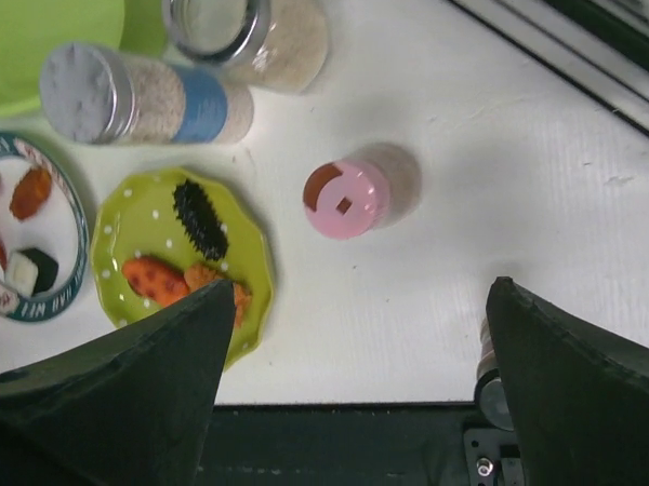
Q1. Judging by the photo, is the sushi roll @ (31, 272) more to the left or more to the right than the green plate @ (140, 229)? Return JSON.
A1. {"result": "left"}

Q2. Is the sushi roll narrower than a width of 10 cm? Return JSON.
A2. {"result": true}

